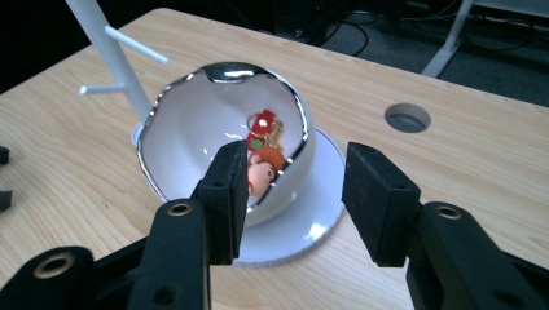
1. Depth estimate for pixel (439, 149), please. (Unit: metres) Answer in a sentence.
From the lens, pixel (439, 149) is about 0.287 m away.
2. Quick one: depth of the bowl near (194, 136) (metres)? Answer in a sentence.
The distance from the camera to the bowl near (194, 136) is 0.264 m.
3. Determine the distance from the bowl near (194, 136) to pixel (439, 149). (Unit: metres) Answer in a sentence.
Measured point to point, the bowl near (194, 136) and pixel (439, 149) are 0.245 m apart.
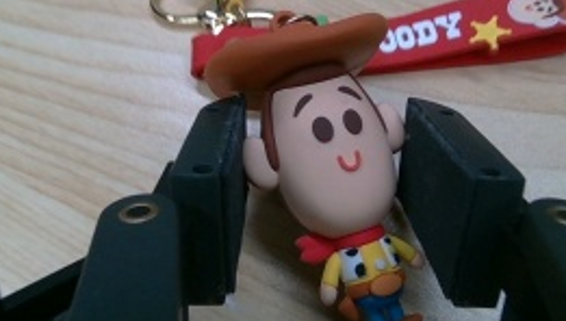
4. Depth estimate for the small cowboy figure keychain near (339, 187), please. (Unit: metres) Answer in a sentence.
From the lens, the small cowboy figure keychain near (339, 187) is about 0.079 m away.
5. Quick one: depth of pixel (296, 250) (metres)? Answer in a sentence.
The distance from the camera to pixel (296, 250) is 0.111 m.
6. Determine the distance from the small cowboy figure keychain near (339, 187) to pixel (296, 250). (Unit: metres) Answer in a sentence.
Measured point to point, the small cowboy figure keychain near (339, 187) and pixel (296, 250) are 0.036 m apart.
